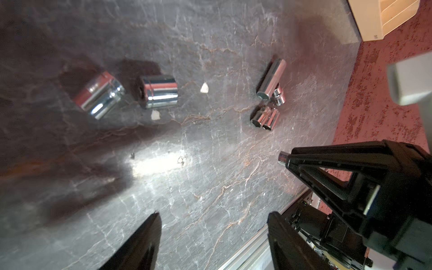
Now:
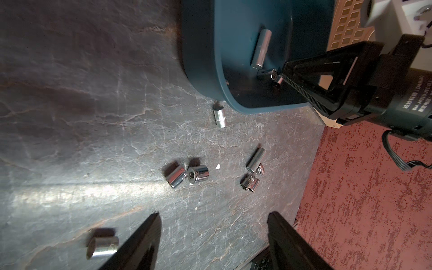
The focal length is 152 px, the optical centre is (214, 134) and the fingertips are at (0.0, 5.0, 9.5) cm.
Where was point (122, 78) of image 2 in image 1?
out of view
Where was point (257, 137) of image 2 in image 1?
[268, 41]
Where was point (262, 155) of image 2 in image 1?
[278, 69]
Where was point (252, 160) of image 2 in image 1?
[264, 80]
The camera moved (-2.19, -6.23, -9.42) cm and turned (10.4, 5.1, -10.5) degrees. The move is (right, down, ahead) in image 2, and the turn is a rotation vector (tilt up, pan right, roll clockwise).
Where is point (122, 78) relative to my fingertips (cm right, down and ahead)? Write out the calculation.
In image 1: out of view, so can't triangulate
Depth ≈ 12.4 cm
Right of the camera ≈ -7.5 cm
Down from the camera ≈ -4.2 cm
Offset = (right, down, depth) − fingertips = (-7.5, -4.2, 12.4) − (0.0, 5.0, 9.5) = (-7.5, -9.2, 2.9) cm
Between the fingers? no
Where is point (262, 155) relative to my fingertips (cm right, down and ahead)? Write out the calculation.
In image 1: (278, 69)
Lens distortion: small, but non-square pixels can throw off triangulation
Depth ≈ 29.2 cm
Right of the camera ≈ 9.3 cm
Down from the camera ≈ 3.8 cm
Offset = (right, down, depth) − fingertips = (9.3, 3.8, 29.2) − (0.0, 5.0, 9.5) = (9.3, -1.2, 19.7) cm
Between the fingers? no
